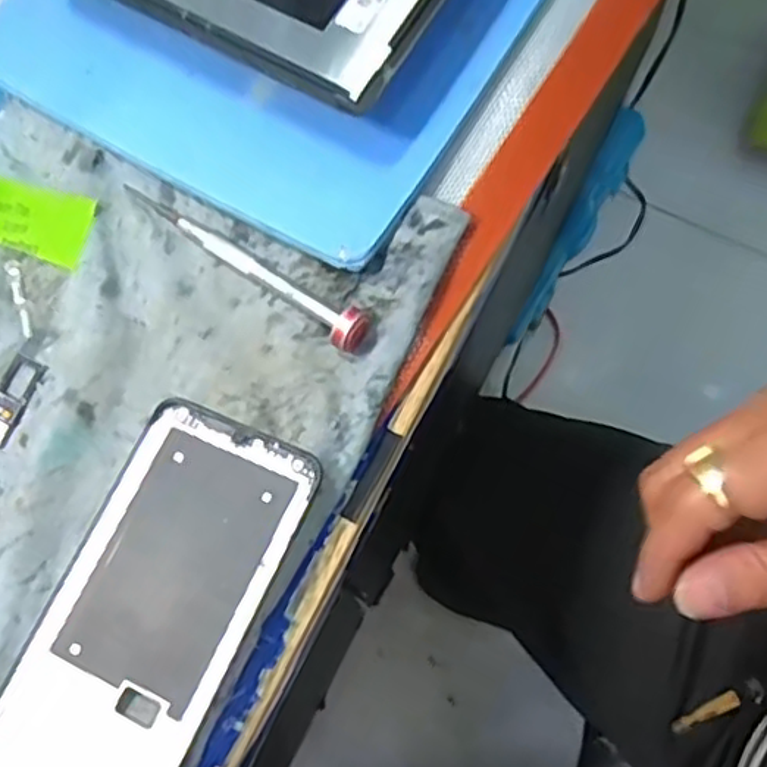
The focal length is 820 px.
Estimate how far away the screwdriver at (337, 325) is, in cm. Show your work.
Edges: (125, 183), (367, 344)
Real size across the view ≈ 11.9 cm
Apparent size = √((367 - 125)² + (344 - 183)²) = 291 px
Distance from the camera = focal length · real size / apparent size = 820 · 11.9 / 291 = 33.5 cm
